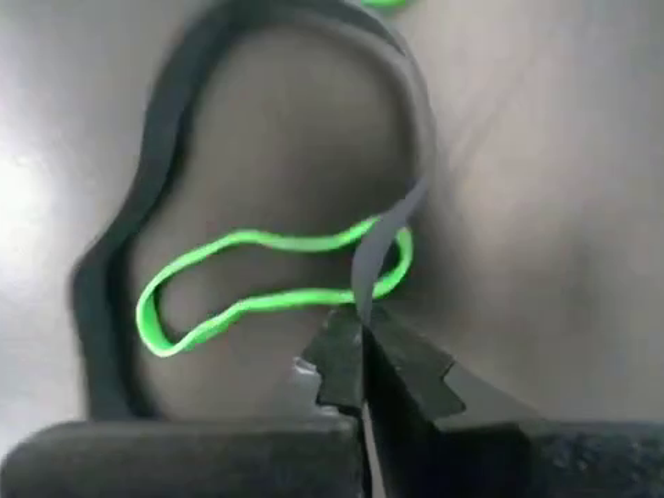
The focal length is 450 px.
The estimated depth of the point at x=361, y=101 from the camera is 11.3 centimeters.
distance from the point at x=601, y=24 to the point at x=484, y=205 is roughly 4.8 centimeters
The Euclidean distance from the point at x=563, y=400 to the point at x=89, y=231 measures 13.9 centimeters.
Looking through the camera, the point at x=331, y=49 is about 11.2 centimeters away.
